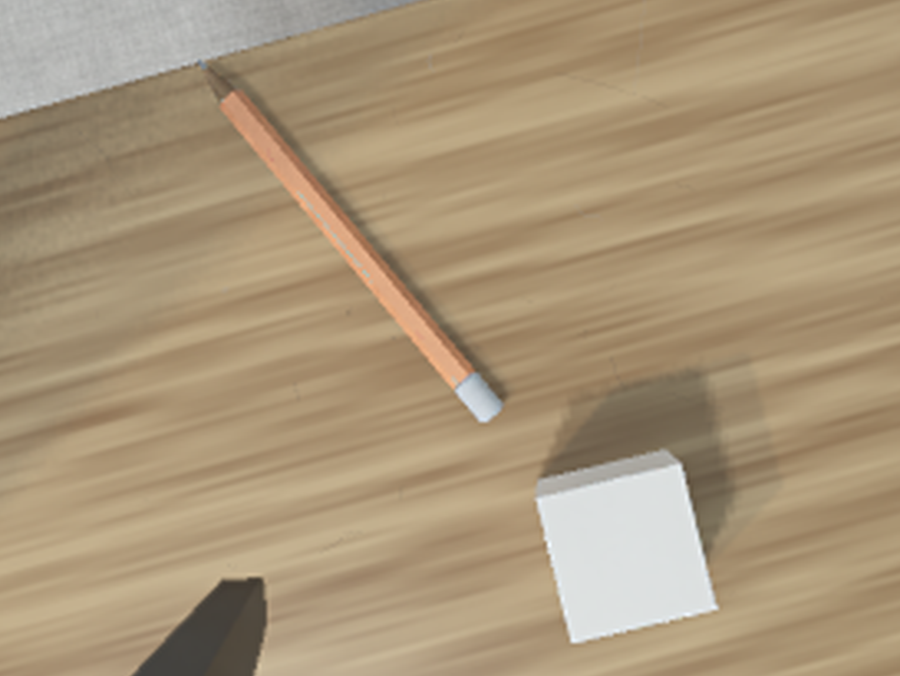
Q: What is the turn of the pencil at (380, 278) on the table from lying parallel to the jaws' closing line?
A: approximately 52°
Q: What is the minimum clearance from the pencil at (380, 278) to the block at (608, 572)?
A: approximately 2.3 centimeters
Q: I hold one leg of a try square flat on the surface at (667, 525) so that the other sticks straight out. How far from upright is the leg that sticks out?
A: approximately 0°
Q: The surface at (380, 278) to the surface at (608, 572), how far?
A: approximately 10.9 centimeters
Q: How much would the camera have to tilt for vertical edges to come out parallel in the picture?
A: approximately 85°
